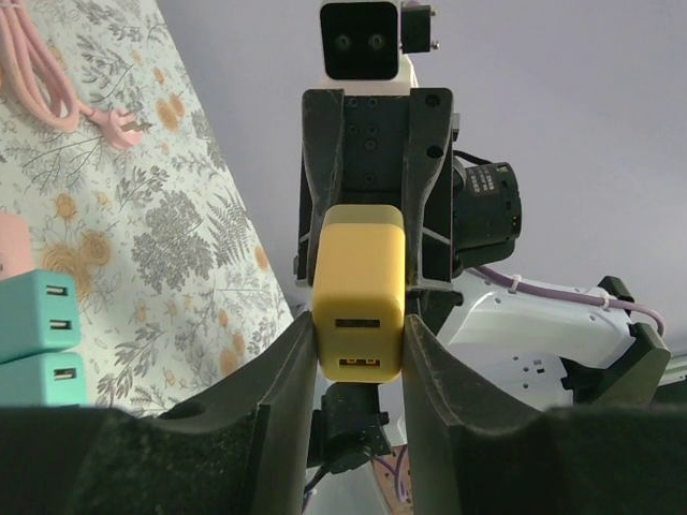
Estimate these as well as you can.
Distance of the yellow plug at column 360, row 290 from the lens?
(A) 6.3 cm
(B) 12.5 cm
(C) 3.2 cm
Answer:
(B) 12.5 cm
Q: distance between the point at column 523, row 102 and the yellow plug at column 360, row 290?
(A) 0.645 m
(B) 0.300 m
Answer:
(A) 0.645 m
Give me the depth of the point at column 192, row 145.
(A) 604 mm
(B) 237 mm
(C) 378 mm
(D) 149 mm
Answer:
(A) 604 mm
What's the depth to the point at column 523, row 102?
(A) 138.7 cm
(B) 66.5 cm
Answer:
(B) 66.5 cm
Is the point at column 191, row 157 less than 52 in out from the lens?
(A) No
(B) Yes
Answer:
(B) Yes
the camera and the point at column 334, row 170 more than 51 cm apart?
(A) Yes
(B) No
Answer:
(B) No
